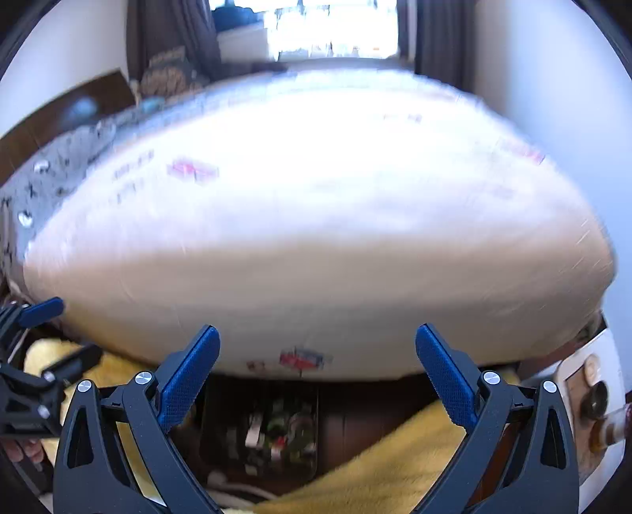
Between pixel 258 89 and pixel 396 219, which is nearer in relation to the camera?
pixel 396 219

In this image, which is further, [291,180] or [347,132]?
[347,132]

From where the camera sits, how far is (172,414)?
0.060 m

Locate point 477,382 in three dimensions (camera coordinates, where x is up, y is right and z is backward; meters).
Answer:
(-0.043, 0.058, -0.064)

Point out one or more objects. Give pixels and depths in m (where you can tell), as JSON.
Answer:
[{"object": "fluffy yellow blanket", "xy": [379, 466]}, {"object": "plump cream pillow", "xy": [316, 237], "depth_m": 0.199}, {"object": "grey patterned bedspread", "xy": [51, 174]}, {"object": "bright window", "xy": [331, 28]}]

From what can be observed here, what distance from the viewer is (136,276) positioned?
211 mm

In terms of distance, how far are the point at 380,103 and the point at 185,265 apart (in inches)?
21.81

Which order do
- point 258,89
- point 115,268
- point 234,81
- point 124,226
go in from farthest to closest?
1. point 234,81
2. point 258,89
3. point 124,226
4. point 115,268

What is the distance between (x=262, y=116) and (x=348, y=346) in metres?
0.499

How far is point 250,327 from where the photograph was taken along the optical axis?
0.713 ft

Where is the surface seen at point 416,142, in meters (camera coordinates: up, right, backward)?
(0.176, 0.152, -0.312)

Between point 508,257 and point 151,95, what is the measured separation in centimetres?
210.3

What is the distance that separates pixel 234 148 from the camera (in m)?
0.352

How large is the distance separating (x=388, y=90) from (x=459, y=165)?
19.77 inches

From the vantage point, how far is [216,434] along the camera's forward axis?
428 mm

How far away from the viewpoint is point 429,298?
0.610 feet

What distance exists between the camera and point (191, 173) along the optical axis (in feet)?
1.020

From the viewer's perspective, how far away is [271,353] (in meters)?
0.252
